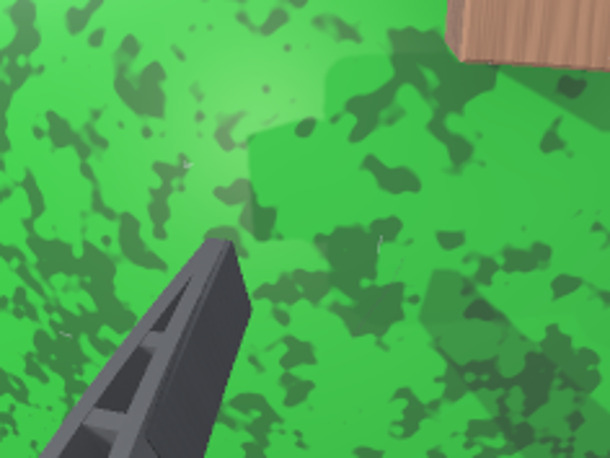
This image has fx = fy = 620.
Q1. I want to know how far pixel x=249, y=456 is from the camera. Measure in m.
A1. The range from the camera to pixel x=249, y=456 is 0.166 metres.

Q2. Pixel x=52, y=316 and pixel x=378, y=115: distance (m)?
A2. The distance of pixel x=52, y=316 from pixel x=378, y=115 is about 0.100 metres.

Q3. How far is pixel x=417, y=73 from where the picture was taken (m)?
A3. The picture puts pixel x=417, y=73 at a depth of 0.121 metres.

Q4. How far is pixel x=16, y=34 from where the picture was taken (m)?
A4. Along the camera's viewing axis, pixel x=16, y=34 is 0.130 metres out.

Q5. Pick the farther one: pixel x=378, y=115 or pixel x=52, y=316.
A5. Comparing pixel x=378, y=115 with pixel x=52, y=316, the object at greater depth is pixel x=52, y=316.

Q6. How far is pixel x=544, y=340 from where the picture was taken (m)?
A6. The distance from the camera to pixel x=544, y=340 is 0.141 metres.

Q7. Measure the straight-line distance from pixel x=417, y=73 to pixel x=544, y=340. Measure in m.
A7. In the real scene, pixel x=417, y=73 and pixel x=544, y=340 are separated by 0.071 metres, point to point.

